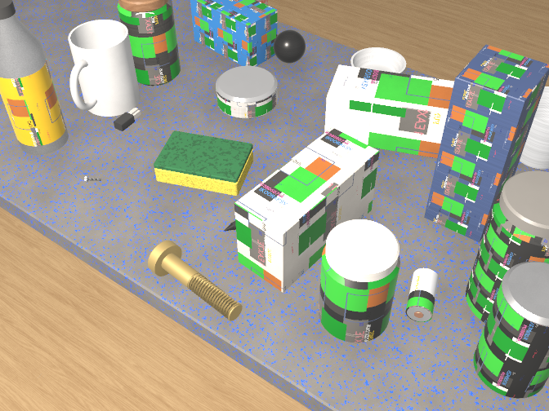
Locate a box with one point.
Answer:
(236,28)

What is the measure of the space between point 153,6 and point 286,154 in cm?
26.6

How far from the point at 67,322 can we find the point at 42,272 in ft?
0.57

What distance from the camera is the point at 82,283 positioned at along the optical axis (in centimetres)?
158.2

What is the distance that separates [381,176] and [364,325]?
0.25 metres

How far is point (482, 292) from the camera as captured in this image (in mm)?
631

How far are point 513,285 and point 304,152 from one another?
0.26m

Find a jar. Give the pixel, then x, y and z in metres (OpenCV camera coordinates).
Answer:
[358, 280], at (0.073, 0.065, 0.571)

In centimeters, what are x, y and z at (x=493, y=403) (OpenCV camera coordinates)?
(19.8, 17.9, 59.6)

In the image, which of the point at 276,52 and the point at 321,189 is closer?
the point at 321,189

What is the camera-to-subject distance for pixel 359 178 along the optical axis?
69.5 cm

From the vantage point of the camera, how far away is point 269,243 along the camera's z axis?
2.121 ft

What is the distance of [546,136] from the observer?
771 millimetres

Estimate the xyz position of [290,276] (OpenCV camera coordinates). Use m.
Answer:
(0.017, 0.074, 0.679)

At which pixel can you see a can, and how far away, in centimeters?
(528, 328), 52.4 centimeters

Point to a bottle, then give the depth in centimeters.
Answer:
(24,81), 76.7 centimeters

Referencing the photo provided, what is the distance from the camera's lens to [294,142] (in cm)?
85.7

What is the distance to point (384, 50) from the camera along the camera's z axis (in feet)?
3.18

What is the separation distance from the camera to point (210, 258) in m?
0.72
